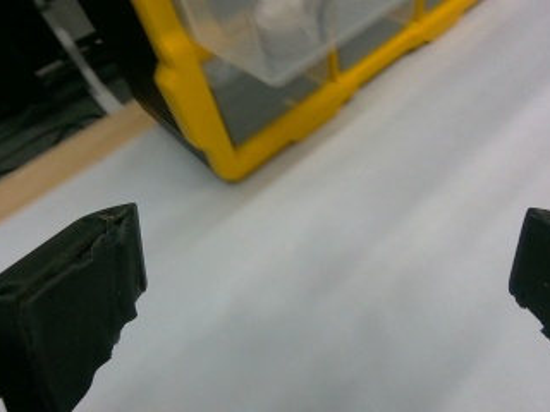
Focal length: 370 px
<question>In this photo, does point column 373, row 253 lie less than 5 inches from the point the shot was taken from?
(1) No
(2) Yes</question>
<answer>1</answer>
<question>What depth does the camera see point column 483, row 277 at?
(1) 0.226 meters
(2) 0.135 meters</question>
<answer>1</answer>
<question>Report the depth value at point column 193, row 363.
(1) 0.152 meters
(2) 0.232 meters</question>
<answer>2</answer>
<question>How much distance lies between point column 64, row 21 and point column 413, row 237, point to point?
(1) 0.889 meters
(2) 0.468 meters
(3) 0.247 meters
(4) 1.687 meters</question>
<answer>4</answer>
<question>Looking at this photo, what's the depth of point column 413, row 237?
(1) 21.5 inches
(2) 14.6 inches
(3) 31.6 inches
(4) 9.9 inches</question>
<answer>4</answer>
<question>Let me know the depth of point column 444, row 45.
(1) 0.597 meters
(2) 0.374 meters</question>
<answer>2</answer>
